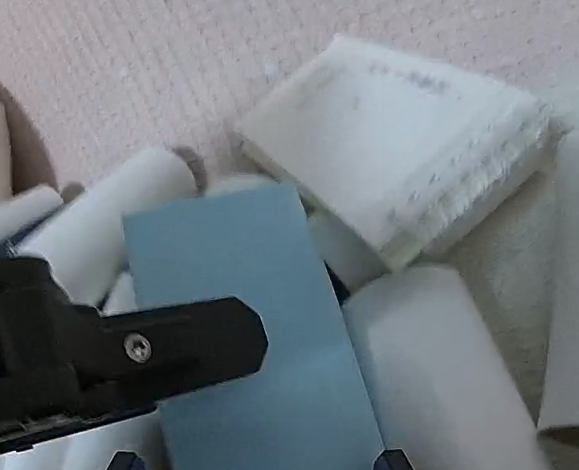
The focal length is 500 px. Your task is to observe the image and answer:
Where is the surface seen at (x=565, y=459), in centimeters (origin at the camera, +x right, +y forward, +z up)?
(7.5, 10.6, -5.5)

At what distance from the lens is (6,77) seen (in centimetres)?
26.9

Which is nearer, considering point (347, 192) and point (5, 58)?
point (347, 192)

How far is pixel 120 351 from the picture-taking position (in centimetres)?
8.6

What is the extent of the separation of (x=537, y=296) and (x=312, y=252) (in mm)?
68

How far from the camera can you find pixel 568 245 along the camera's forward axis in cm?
13.4

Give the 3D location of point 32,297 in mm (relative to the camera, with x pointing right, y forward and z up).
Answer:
(-44, 77, -9)

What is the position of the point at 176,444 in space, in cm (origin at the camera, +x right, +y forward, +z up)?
(-2.7, 10.8, -5.0)

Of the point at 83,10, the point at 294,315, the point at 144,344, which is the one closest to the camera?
the point at 144,344

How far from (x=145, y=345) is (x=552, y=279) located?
0.116 meters

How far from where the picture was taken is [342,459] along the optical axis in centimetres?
11.2

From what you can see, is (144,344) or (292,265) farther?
(292,265)

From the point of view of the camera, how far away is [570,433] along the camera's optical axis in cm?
10.8

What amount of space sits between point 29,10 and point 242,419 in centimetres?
27.6

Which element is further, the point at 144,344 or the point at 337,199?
the point at 337,199

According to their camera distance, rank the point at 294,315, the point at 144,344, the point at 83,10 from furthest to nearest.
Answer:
the point at 83,10 → the point at 294,315 → the point at 144,344

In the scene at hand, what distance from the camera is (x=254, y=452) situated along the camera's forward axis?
0.110 metres

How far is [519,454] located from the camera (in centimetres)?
10.9

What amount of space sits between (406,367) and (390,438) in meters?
0.020

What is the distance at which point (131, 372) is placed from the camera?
3.41 inches

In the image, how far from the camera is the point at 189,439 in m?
0.109

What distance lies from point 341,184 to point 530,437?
9.4 centimetres

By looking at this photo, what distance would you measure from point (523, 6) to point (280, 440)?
210 mm
